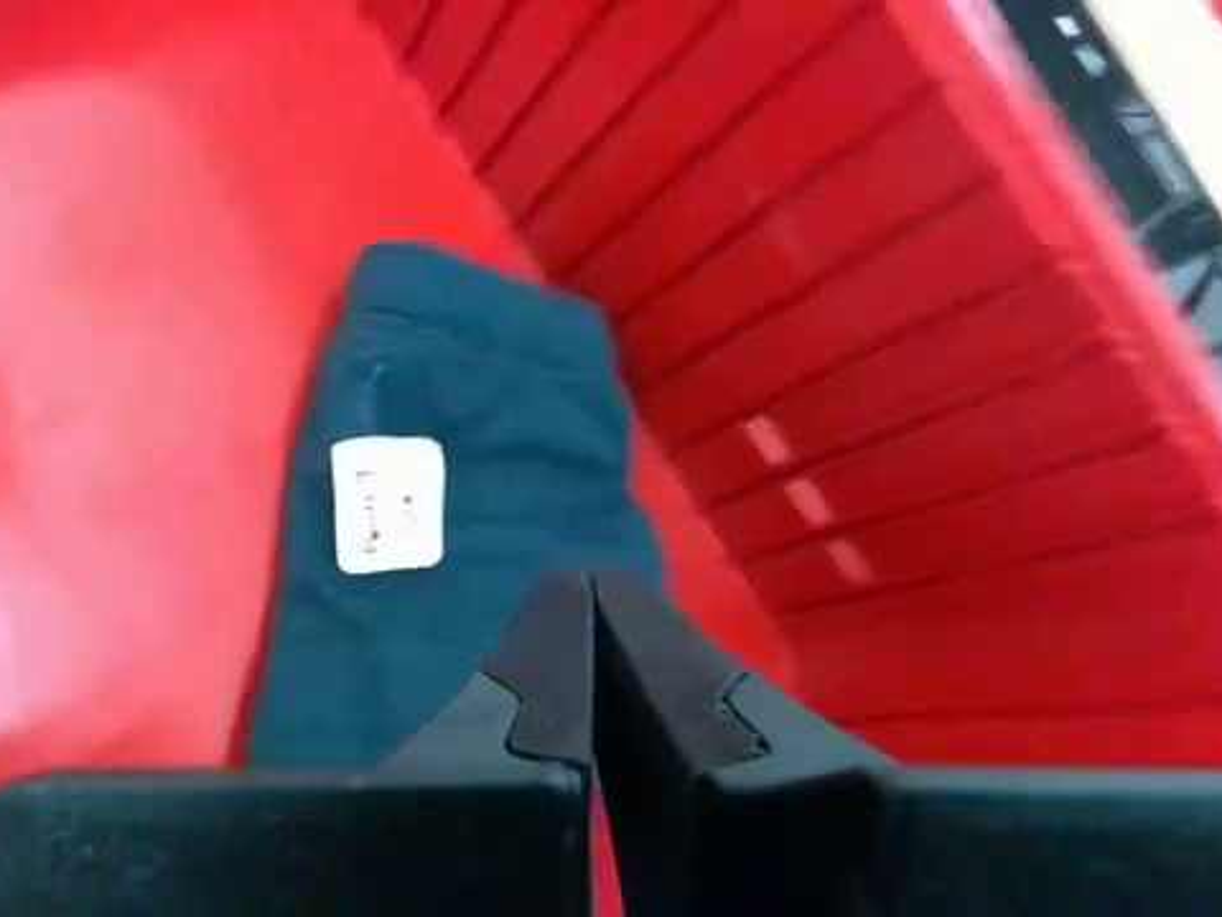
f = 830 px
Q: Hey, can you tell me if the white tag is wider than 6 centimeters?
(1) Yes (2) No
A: (2) No
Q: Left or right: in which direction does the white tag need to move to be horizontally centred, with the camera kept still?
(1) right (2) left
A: (1) right
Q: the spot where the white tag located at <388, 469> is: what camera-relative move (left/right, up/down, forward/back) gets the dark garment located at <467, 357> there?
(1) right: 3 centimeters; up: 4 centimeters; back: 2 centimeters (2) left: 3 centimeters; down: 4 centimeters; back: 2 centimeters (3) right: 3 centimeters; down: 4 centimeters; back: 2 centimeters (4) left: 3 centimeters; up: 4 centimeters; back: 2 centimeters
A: (2) left: 3 centimeters; down: 4 centimeters; back: 2 centimeters
